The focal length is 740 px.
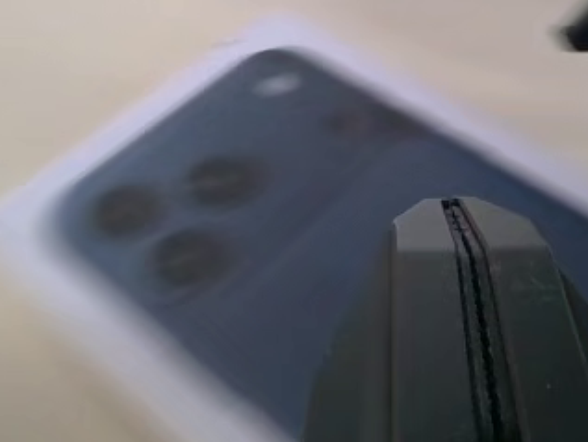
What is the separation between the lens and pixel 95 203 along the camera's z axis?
0.197 metres

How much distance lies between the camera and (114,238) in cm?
19.0

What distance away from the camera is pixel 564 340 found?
66 millimetres

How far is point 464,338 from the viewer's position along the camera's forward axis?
65 mm

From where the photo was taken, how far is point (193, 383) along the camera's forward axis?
0.550 feet

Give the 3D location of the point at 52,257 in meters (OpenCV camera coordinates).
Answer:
(-0.059, 0.009, 0.190)

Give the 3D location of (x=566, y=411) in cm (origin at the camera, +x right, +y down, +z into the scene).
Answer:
(2.3, 1.6, 6.0)

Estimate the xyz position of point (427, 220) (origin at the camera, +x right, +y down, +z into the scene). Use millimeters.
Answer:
(16, 0, 84)

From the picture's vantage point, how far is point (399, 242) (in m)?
0.078

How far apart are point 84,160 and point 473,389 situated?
0.555ft

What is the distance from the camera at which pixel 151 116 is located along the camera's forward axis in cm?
21.9

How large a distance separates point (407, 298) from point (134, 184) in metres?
0.142

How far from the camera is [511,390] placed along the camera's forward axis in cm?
6.1

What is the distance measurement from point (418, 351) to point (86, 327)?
12.8cm

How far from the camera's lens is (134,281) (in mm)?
182

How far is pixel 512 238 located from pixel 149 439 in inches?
4.28
